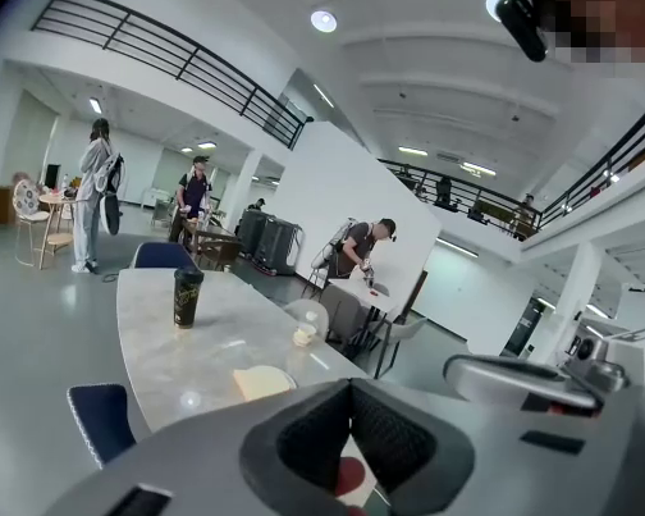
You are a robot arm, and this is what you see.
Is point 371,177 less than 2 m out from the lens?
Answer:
no
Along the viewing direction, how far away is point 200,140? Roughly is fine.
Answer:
4.1 m
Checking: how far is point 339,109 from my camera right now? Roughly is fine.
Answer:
5.0 m
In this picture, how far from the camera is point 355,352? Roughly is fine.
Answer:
1.9 m
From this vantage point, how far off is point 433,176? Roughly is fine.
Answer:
4.5 m
